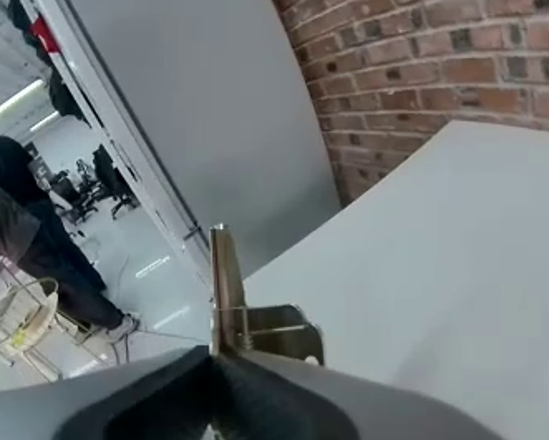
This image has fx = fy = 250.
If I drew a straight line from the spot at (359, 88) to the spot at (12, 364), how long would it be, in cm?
Somewhere around 303.0 centimeters.
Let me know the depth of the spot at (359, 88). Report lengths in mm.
It's 665 millimeters away.
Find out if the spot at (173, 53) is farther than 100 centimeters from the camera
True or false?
False.
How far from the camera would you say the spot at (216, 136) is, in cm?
Around 60.0 centimeters.
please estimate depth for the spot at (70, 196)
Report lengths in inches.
It's roughly 160.8 inches from the lens.
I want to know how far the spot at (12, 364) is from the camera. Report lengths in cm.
I'd estimate 123.9 centimeters.
